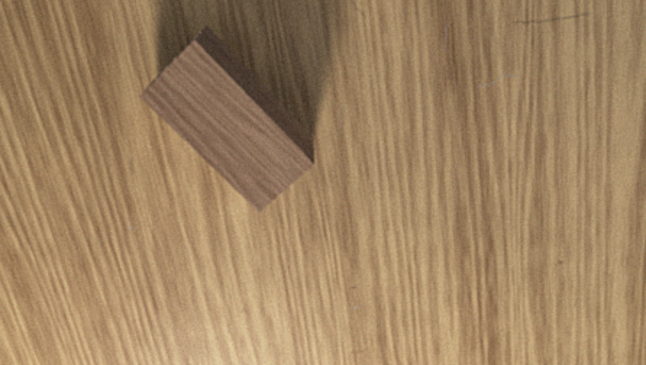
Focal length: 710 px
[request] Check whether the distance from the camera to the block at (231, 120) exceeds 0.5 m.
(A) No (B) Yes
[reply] A
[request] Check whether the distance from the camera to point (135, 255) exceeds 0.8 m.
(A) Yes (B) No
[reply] B
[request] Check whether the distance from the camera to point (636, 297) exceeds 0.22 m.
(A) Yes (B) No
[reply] A
